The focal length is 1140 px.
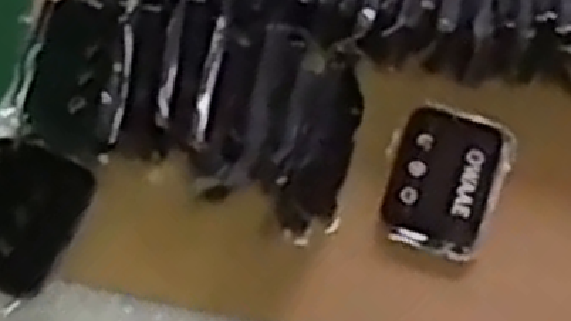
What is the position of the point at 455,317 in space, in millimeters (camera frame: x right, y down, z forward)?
(103, 95, 689)

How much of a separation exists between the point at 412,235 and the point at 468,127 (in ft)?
0.273

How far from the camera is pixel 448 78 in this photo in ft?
2.352

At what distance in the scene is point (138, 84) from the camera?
63.9 centimetres

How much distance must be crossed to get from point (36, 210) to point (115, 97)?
0.266ft

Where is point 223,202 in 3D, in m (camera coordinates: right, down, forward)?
(-0.037, 0.025, 0.684)

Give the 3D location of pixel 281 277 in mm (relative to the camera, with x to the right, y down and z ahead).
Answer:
(-2, 71, 693)

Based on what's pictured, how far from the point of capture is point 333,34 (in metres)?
0.673

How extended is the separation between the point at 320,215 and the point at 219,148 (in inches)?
3.21

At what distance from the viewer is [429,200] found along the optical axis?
682 millimetres

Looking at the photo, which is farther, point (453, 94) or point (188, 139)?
point (453, 94)

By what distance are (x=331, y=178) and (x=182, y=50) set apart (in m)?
0.116

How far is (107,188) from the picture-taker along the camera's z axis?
0.677 metres

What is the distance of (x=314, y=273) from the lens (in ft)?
2.271

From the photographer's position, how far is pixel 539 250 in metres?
0.698

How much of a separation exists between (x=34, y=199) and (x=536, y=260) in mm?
302

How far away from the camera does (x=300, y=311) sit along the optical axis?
69.7 cm

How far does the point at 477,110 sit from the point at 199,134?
0.609 ft

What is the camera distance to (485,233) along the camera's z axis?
688mm
